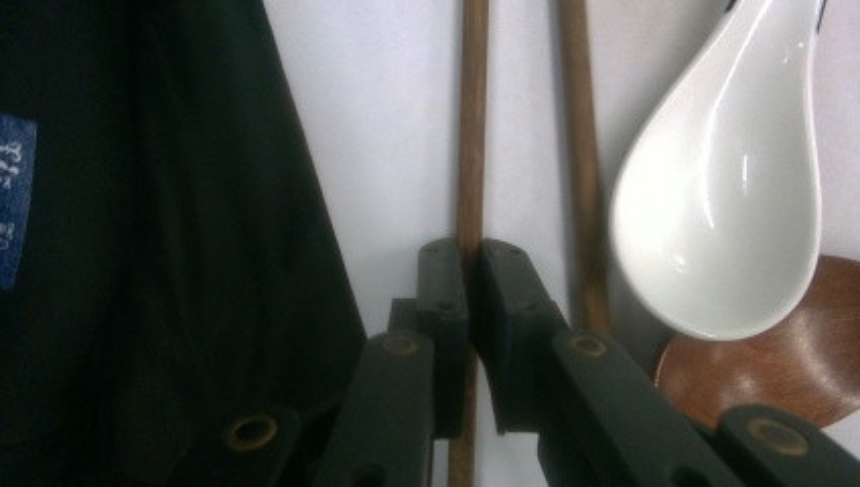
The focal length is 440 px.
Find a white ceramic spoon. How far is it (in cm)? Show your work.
Position in the image: (714, 228)
Opposite edges: (626, 167), (817, 170)
Apparent size = √((817 - 626)² + (170 - 167)²) = 191 px
Physical size ≈ 3.9 cm
Distance from the camera = focal length · physical size / apparent size = 440 · 3.9 / 191 = 9.0 cm
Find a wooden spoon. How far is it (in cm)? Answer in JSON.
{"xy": [790, 370], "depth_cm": 9.4}
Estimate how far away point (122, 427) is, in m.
0.165
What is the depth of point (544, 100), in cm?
10.4
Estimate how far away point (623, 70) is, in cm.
10.4
